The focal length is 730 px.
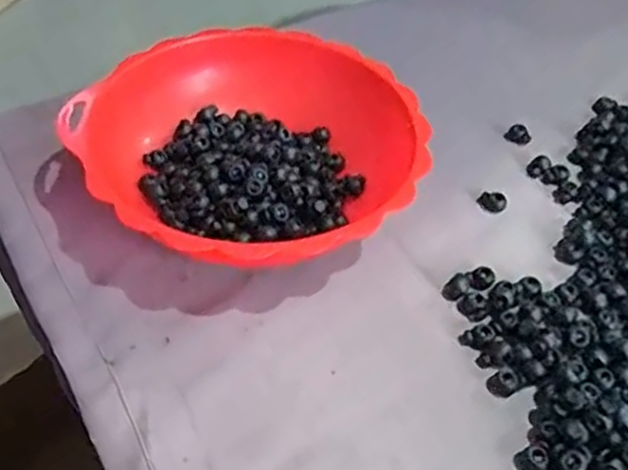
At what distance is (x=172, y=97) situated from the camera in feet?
1.885

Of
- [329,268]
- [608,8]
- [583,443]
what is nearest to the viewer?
[583,443]

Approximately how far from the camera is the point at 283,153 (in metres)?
0.548

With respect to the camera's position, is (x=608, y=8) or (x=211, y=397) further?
(x=608, y=8)

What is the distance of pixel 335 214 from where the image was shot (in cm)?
51.3

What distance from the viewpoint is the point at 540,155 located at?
615 millimetres

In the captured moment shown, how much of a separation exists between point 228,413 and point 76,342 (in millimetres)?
110

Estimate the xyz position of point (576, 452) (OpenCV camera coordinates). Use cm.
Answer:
(14.4, 12.0, 41.9)

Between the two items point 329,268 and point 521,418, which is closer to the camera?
point 521,418

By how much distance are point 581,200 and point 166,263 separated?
32.5 cm

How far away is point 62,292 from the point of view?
1.592 ft

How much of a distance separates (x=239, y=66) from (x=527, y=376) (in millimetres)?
325

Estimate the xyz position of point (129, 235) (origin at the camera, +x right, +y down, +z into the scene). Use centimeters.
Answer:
(-13.7, 0.1, 53.1)

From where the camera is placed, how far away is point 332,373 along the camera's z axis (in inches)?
18.20

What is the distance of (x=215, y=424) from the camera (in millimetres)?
426

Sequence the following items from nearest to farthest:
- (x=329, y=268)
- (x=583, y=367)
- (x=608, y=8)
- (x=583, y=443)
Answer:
(x=583, y=443)
(x=583, y=367)
(x=329, y=268)
(x=608, y=8)

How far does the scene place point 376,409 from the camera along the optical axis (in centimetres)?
44.7

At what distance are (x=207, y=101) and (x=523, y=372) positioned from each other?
1.045 feet

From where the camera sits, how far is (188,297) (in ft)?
1.595

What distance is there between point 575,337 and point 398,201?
14.3 cm

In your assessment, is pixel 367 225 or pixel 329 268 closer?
pixel 367 225

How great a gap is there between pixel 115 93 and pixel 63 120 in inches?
2.24

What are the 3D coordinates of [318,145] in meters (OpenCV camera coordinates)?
(0.003, -0.074, 0.592)
